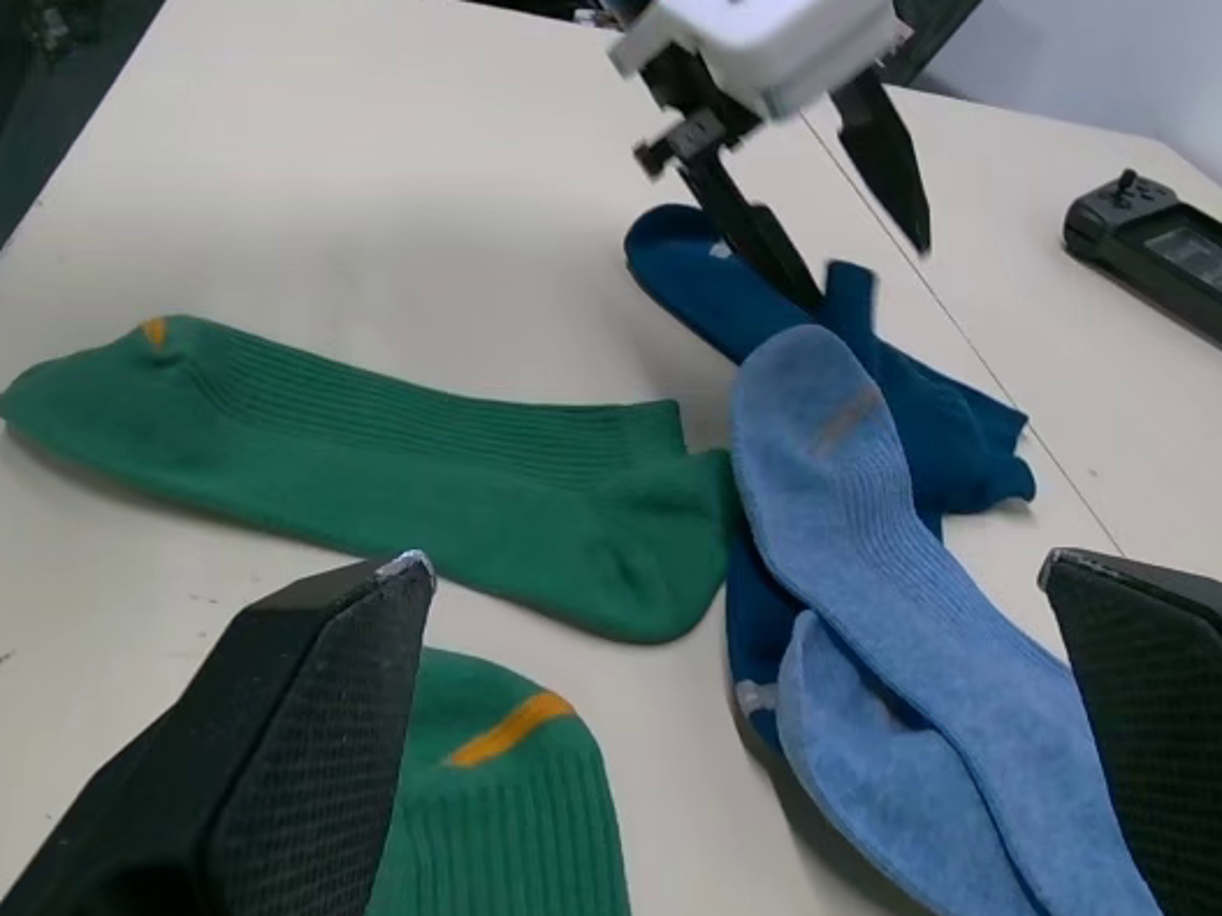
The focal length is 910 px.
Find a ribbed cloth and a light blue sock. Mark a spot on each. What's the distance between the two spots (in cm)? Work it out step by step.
Ribbed cloth: at (573, 513), depth ≈ 27.8 cm
Light blue sock: at (817, 451), depth ≈ 30.0 cm
Gap in the image plane ≈ 8.1 cm
Depth gap = 30.0 - 27.8 = 2.2 cm
Total distance = sqrt(gap in the image plane^2 + depth gap^2) = sqrt(8.1^2 + 2.2^2) = 8.4 cm
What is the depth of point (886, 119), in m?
0.291
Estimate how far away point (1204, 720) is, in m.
0.073
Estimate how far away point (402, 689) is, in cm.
9.3
